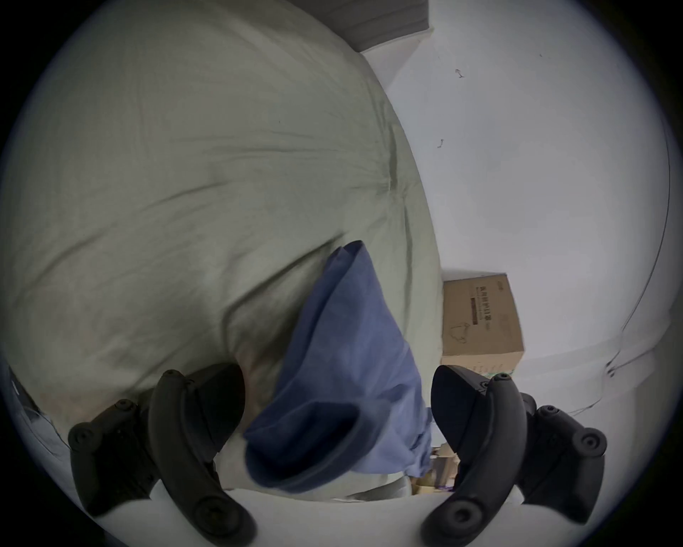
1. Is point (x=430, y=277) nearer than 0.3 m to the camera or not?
Nope.
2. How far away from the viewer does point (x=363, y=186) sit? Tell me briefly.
Approximately 0.223 m.
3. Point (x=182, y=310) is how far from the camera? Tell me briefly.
0.059 m.
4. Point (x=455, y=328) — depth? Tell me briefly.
The camera is 1.037 m from point (x=455, y=328).
